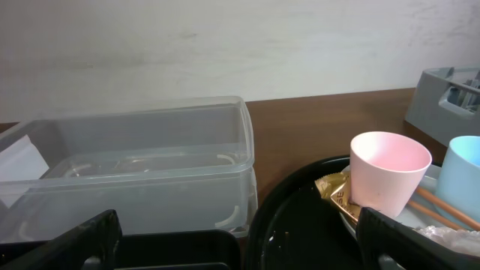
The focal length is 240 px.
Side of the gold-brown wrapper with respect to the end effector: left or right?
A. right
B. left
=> A
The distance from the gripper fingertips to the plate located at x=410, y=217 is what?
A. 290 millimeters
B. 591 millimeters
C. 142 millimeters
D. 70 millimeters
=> A
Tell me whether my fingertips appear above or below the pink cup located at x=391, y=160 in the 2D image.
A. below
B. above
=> A
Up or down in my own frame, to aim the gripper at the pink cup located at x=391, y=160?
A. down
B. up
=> A
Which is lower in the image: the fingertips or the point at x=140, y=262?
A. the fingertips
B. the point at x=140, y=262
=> B
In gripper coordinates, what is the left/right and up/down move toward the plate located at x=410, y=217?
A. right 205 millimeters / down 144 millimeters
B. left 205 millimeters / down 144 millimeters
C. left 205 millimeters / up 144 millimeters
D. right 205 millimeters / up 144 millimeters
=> A
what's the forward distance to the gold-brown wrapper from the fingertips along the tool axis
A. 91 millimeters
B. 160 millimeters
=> B
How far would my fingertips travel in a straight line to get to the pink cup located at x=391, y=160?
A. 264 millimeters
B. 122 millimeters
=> A
